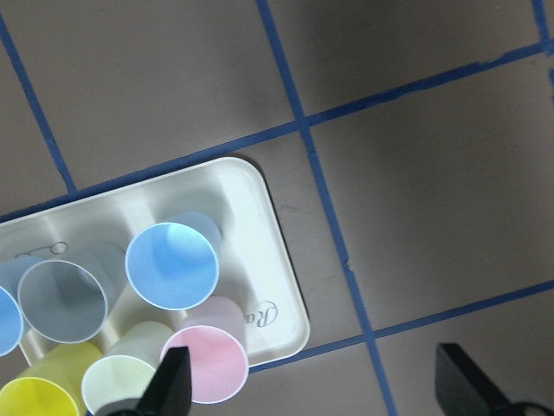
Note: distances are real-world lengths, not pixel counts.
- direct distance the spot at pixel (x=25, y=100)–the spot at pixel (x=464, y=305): 49.0 centimeters
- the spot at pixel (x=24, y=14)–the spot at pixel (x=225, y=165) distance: 22.9 centimeters
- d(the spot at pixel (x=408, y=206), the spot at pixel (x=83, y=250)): 31.5 centimeters
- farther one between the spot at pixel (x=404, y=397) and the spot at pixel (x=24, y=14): the spot at pixel (x=404, y=397)
